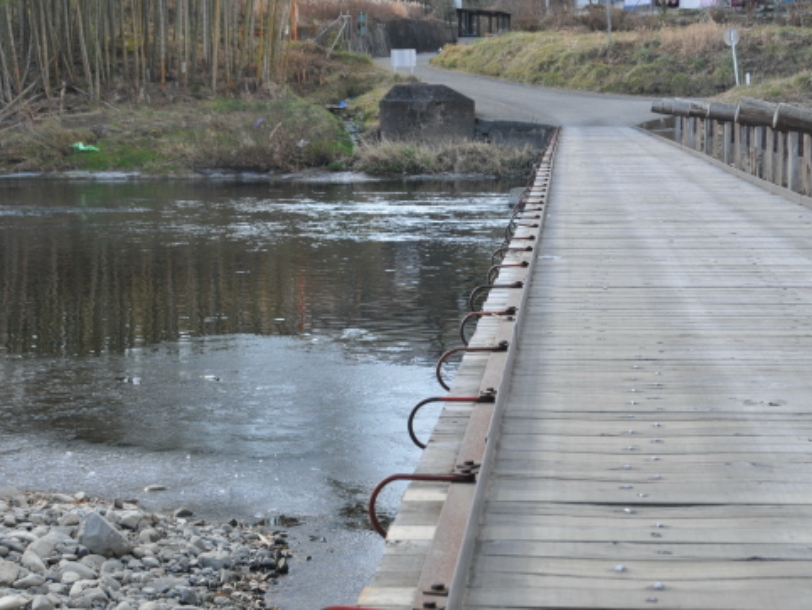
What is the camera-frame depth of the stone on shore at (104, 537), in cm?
499.6
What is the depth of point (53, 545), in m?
4.96
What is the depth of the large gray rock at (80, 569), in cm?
476.2
